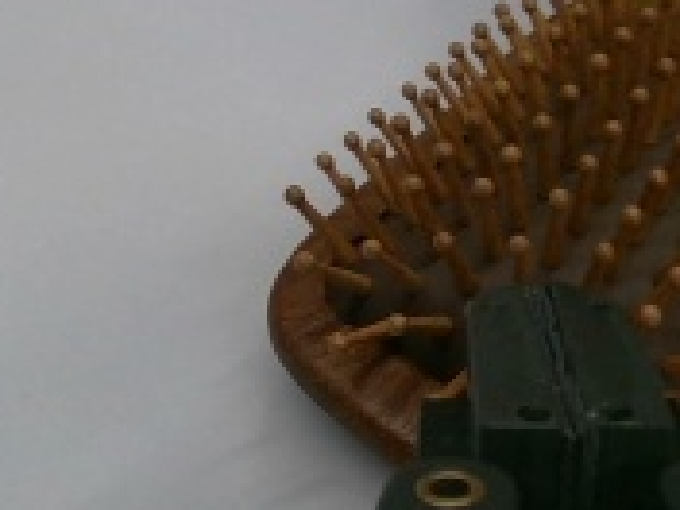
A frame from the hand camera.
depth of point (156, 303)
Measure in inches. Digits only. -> 6.3
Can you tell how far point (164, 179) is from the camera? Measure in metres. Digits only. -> 0.179
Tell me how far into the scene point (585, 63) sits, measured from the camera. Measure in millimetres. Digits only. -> 138
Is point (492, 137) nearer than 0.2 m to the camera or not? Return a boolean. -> true
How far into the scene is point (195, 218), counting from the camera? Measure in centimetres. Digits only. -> 17.1
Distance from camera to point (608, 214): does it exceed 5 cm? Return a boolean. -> true
